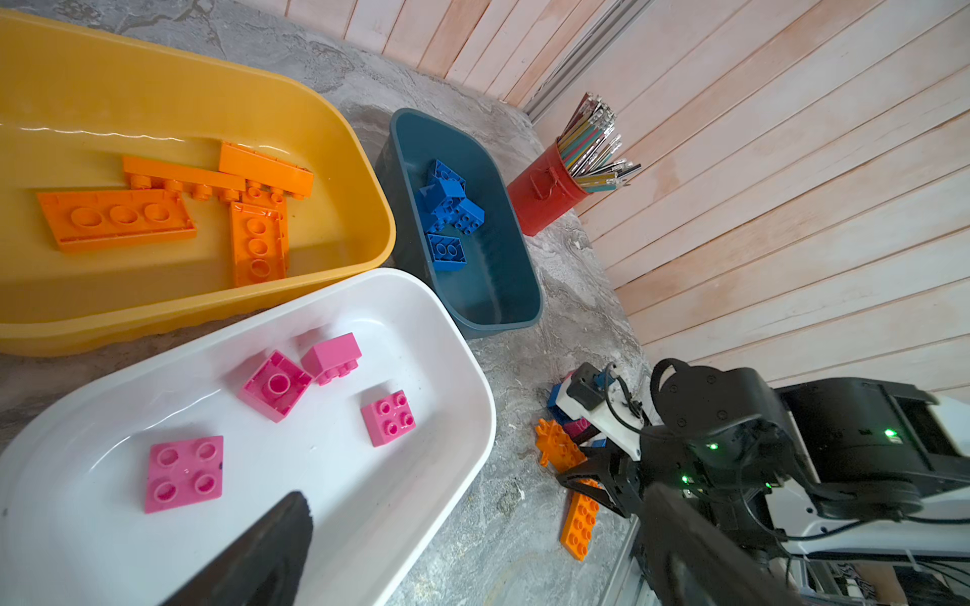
the white container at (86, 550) side relative to gripper (left/right): Left
TCP lateral offset to the blue brick at (446, 247): Left by 3.0 cm
sideways and up-down TCP shift to the yellow tub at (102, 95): Left by 23.2 cm, up by 10.6 cm
the blue brick at (446, 247) depth along approach from fingertips: 33.0 cm
fingertip approach offset of the yellow tub: 19.0 cm
approach-axis distance from the gripper tips to the white container: 3.9 cm
